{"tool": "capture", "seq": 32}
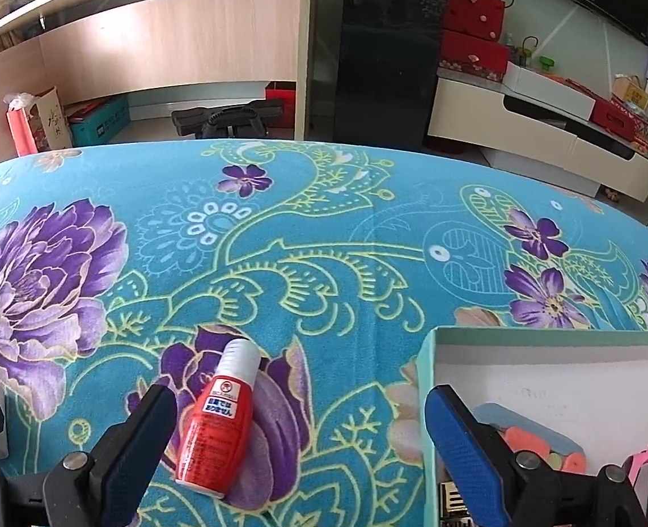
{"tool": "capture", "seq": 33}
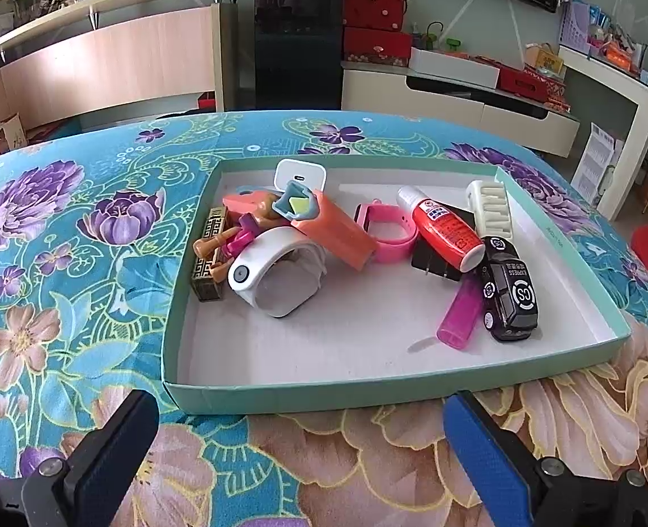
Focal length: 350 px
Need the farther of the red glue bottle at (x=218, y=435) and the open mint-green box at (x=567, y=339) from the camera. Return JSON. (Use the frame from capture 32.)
{"answer": "open mint-green box"}

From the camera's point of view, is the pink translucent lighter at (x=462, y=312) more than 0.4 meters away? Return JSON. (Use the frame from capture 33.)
{"answer": false}

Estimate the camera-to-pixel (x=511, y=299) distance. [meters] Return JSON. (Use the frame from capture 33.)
{"answer_m": 0.188}

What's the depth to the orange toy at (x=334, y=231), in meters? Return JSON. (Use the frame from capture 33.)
{"answer_m": 0.185}

